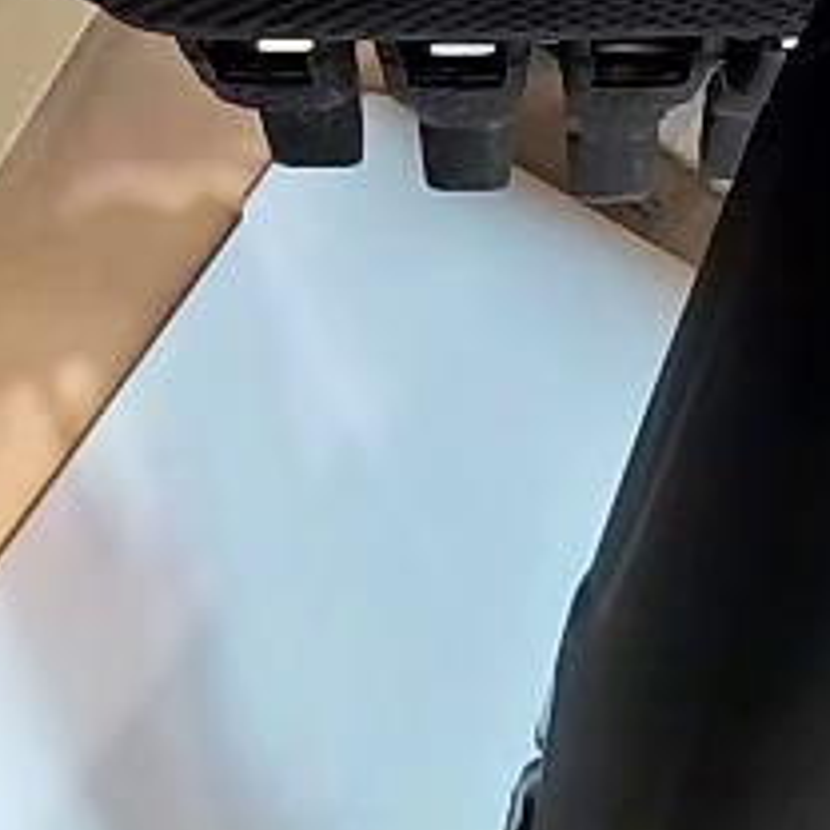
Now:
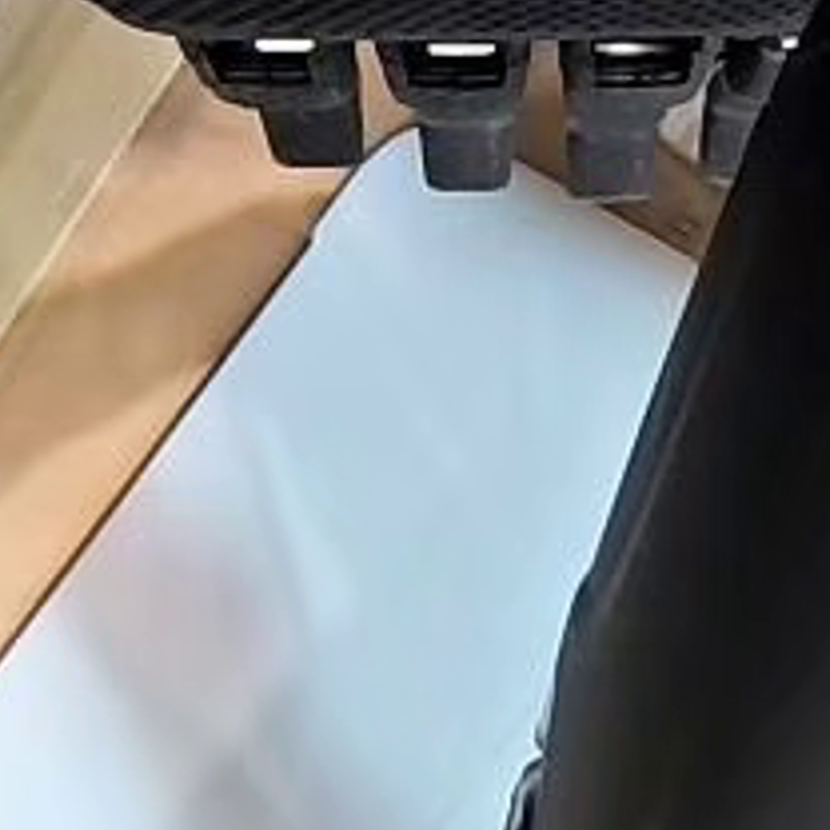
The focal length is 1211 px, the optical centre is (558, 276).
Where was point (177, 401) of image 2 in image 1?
[106, 383]
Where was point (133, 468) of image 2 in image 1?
[62, 455]
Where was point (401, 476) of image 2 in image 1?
[317, 453]
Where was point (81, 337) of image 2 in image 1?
out of view
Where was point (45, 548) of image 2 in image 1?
out of view
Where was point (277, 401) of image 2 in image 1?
[200, 380]
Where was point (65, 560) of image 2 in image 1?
out of view
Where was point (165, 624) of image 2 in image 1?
[86, 614]
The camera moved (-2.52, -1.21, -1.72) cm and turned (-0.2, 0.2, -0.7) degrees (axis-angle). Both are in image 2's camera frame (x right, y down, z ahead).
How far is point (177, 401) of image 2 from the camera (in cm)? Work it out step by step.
Same point in image 1: (106, 383)
Lens distortion: small
With the camera's turn undone = (106, 383) rotated by (0.2, -0.2, 0.7) degrees = (100, 373)
Parallax in x = 100 − 177 = -77 px
Pixels from centre = 100 − 558 = -458 px
Depth = (focal length × move right − pixels from centre × move ahead) ÷ parallax = (1211 × (-2.52) − (-458) × (-1.72)) ÷ (-77) = (-3051.72 − 787.76) ÷ (-77) = -3839.48 ÷ (-77) = 49.9 cm
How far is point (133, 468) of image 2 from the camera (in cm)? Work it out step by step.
Same point in image 1: (62, 455)
Lens distortion: small
With the camera's turn undone = (62, 455) rotated by (0.2, -0.2, 0.7) degrees = (55, 445)
Parallax in x = 55 − 133 = -78 px
Pixels from centre = 55 − 558 = -503 px
Depth = (focal length × move right − pixels from centre × move ahead) ÷ parallax = (1211 × (-2.52) − (-503) × (-1.72)) ÷ (-78) = (-3051.72 − 865.16) ÷ (-78) = -3916.88 ÷ (-78) = 50.2 cm
